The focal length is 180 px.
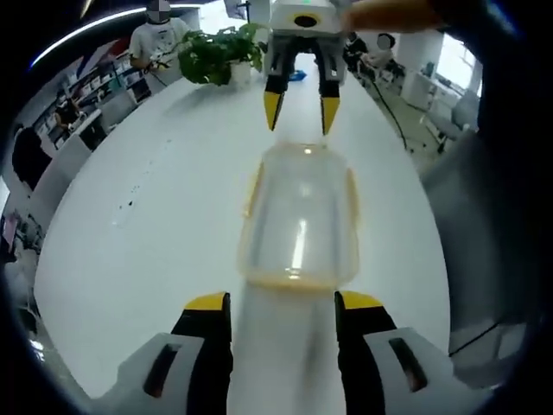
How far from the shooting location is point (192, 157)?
0.346 meters

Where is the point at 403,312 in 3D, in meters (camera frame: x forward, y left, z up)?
(0.170, -0.158, -0.138)

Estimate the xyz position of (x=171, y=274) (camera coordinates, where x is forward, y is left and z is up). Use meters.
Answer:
(0.207, 0.153, -0.094)

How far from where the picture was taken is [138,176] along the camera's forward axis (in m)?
0.326

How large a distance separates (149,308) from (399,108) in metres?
3.546

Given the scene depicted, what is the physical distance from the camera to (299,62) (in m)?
0.932

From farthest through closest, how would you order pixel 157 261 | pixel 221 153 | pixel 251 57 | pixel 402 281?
pixel 251 57 > pixel 221 153 > pixel 157 261 > pixel 402 281

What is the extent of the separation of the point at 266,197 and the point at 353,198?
0.138 meters

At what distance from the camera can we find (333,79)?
172 mm

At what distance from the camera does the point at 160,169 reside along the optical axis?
33.2 cm

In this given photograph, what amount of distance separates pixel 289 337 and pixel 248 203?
195 millimetres

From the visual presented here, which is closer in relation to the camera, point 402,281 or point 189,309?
point 189,309

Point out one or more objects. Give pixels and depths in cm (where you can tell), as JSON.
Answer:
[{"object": "white table", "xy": [130, 225], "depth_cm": 25.2}, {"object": "clear plastic food container", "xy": [298, 216]}, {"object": "potted plant", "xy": [216, 51]}]

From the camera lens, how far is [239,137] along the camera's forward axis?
38.0 cm

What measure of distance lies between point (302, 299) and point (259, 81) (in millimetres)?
790

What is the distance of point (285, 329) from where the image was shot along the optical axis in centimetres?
17.3

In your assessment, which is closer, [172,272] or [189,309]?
[189,309]

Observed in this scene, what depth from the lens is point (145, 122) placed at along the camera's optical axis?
0.515 m
